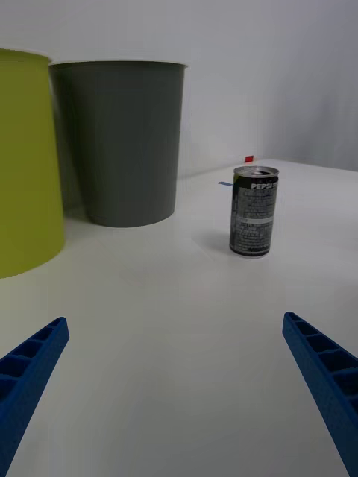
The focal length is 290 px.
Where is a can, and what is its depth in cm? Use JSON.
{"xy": [253, 211], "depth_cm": 33.6}
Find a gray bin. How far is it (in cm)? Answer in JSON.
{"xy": [123, 141], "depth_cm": 39.7}
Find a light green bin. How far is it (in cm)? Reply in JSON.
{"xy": [22, 160], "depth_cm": 30.4}
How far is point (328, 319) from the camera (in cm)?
26.2
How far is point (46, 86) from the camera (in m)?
0.31
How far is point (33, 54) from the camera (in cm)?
28.2
